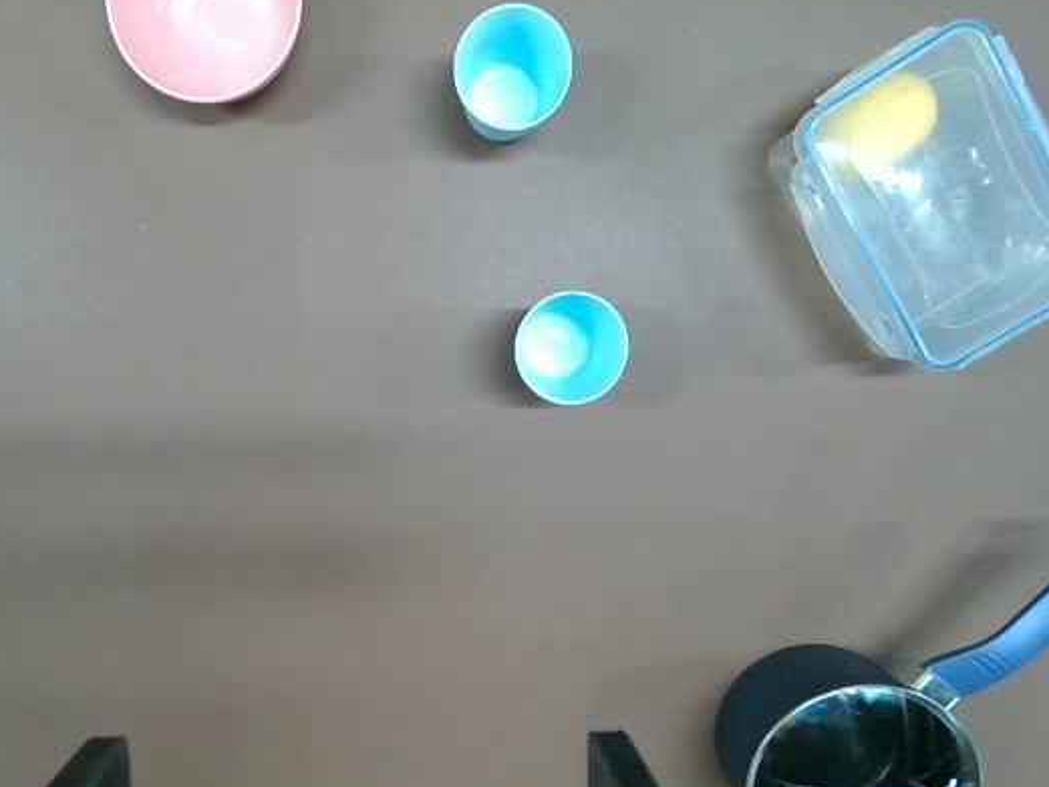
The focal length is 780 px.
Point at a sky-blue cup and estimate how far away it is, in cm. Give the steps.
Location: (514, 59)
Edge pixels: (485, 13), (540, 123)
Span in the image = √((540 − 485)² + (123 − 13)²) = 123 px
Physical span ≈ 8.0 cm
Distance from the camera = focal length × physical span ÷ span in the image = 780 × 8.0 ÷ 123 = 50.7 cm
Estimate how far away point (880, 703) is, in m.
0.557
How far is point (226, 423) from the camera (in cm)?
62.6
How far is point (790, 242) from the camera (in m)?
0.586
